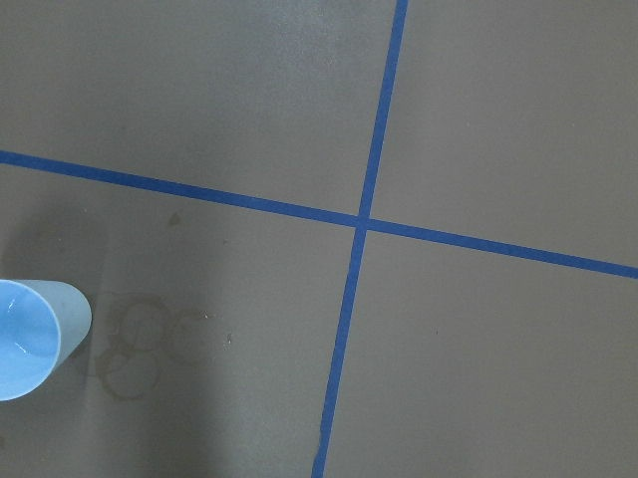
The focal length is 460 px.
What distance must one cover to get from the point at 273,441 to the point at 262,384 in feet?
0.164

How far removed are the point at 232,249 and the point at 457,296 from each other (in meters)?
0.200

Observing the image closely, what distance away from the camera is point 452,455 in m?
0.409

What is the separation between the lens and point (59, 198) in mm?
368

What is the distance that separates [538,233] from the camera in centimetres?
41.6

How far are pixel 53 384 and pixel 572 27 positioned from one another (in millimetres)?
545

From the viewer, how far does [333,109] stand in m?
0.392

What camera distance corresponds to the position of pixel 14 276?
0.366 m

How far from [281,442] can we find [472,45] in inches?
15.09

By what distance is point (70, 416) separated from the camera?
372 millimetres

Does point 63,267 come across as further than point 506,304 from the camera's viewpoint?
No

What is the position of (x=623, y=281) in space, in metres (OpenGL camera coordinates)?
(0.283, -0.041, -0.427)

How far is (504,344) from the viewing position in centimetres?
41.4

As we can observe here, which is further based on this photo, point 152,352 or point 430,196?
point 430,196

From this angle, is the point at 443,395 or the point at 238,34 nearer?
the point at 238,34

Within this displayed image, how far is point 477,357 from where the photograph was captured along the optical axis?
41.1 cm

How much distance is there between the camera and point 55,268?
36.9 cm

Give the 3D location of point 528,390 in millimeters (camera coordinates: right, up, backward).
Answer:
(190, -140, -417)

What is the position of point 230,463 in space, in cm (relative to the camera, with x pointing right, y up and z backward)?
(-7.4, -19.1, -38.7)

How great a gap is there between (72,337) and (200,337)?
97mm

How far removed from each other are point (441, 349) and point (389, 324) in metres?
0.052
